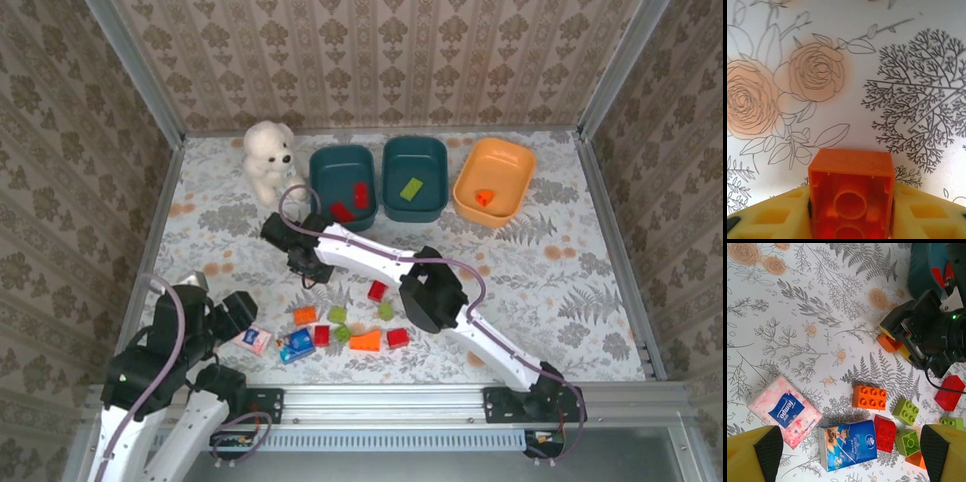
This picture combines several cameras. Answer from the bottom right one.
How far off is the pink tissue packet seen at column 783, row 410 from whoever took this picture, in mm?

About 224 mm

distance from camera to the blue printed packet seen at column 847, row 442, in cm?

About 25.0 cm

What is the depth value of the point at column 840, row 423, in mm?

About 269 mm

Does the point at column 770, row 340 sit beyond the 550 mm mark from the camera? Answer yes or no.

No

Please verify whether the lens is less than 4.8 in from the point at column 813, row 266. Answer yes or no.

No

